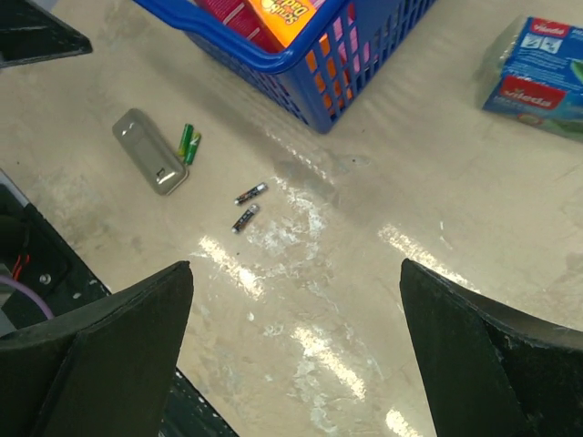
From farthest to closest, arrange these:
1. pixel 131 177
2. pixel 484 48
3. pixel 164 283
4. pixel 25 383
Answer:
pixel 131 177, pixel 484 48, pixel 164 283, pixel 25 383

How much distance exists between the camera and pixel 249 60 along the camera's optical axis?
0.764 feet

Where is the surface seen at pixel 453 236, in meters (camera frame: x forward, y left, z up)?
(0.380, -0.165, -0.013)

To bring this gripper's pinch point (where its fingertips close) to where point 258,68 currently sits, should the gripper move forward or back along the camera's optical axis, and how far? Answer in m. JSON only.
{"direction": "forward", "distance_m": 0.082}

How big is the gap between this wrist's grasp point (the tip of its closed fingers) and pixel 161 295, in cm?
5.5

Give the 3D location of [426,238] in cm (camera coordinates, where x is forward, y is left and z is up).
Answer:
(38.6, -13.8, -1.6)

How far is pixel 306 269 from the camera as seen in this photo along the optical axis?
1.349ft

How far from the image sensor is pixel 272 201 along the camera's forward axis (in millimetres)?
433

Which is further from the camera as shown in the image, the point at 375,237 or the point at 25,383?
the point at 375,237

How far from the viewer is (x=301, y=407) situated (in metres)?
0.389

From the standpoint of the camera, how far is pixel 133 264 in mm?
465

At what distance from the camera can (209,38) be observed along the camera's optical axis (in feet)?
0.799

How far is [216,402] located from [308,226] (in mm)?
231

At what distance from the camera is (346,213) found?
0.410 meters

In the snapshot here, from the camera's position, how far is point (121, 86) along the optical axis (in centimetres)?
51.6

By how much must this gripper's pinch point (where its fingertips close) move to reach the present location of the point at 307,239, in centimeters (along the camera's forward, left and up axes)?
(26.7, -1.2, 0.0)

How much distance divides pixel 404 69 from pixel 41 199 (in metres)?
0.531

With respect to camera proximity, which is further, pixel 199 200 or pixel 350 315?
pixel 199 200

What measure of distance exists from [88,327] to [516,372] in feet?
0.294

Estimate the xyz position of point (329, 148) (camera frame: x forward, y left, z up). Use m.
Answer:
(0.427, -0.036, 0.090)

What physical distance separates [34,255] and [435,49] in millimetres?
589

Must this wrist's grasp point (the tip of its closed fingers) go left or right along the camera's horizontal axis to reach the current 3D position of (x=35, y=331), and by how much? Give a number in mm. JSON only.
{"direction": "left", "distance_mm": 55}

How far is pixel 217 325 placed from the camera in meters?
0.426

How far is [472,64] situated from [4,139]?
67.7cm

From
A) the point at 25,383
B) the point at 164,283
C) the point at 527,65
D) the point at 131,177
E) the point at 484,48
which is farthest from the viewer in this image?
the point at 131,177

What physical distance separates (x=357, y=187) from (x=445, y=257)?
0.402ft

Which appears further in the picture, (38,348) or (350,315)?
(350,315)
